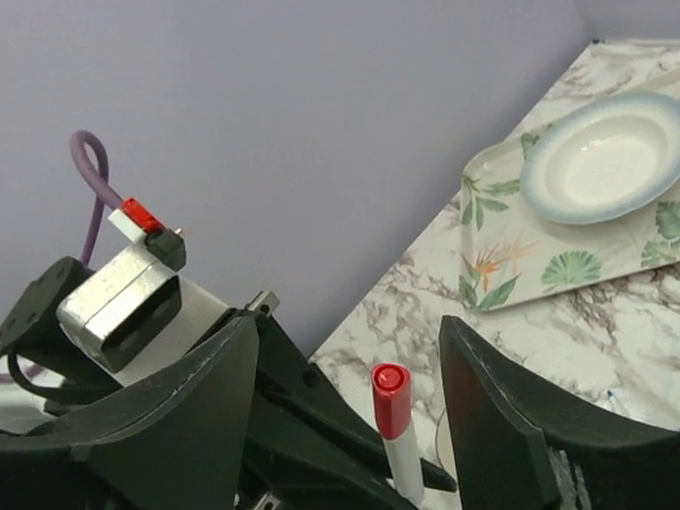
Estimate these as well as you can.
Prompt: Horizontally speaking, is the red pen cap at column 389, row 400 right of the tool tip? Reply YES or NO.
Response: YES

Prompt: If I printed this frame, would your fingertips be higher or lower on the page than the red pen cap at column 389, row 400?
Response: higher

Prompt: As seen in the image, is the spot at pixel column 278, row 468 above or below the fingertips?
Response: below

